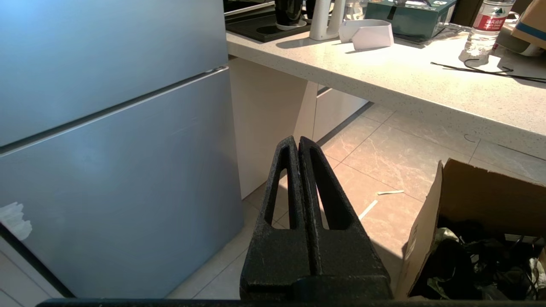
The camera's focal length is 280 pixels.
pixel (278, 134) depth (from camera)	50.4 inches.
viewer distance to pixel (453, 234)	42.6 inches.
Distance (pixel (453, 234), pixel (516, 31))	30.2 inches.
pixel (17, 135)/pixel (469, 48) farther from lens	Pixel (469, 48).
